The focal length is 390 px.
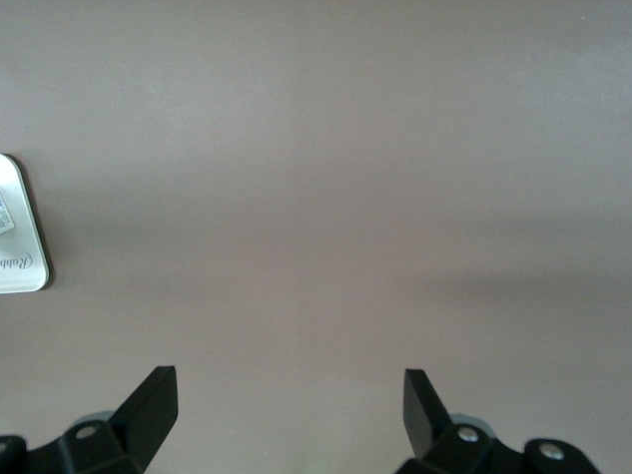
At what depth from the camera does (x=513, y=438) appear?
1.937 ft

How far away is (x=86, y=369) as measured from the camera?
657 mm

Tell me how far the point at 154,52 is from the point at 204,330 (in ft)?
1.349

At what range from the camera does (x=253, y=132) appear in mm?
530

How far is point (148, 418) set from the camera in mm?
124

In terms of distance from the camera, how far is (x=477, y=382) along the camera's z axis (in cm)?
57.6

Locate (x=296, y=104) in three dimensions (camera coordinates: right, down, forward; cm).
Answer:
(-2.7, -17.7, 51.4)

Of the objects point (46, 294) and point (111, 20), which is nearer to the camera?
point (111, 20)

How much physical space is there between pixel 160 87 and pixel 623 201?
0.634 m

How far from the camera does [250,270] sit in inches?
22.79

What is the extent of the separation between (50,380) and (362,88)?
2.325 ft

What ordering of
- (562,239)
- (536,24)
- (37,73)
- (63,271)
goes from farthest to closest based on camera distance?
(63,271)
(37,73)
(562,239)
(536,24)

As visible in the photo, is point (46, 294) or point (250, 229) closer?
point (250, 229)

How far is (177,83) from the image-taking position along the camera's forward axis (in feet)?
1.729

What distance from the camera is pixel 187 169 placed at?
1.817ft

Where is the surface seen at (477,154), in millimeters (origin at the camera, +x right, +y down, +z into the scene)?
(211, -108, 501)

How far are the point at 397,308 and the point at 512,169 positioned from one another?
0.808ft

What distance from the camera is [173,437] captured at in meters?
0.670

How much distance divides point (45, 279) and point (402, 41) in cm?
64.0

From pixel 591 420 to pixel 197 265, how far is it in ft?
2.088

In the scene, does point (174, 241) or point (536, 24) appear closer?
point (536, 24)

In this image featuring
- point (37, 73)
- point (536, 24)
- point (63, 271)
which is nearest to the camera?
point (536, 24)

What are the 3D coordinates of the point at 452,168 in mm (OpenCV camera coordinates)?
(181, -91, 509)
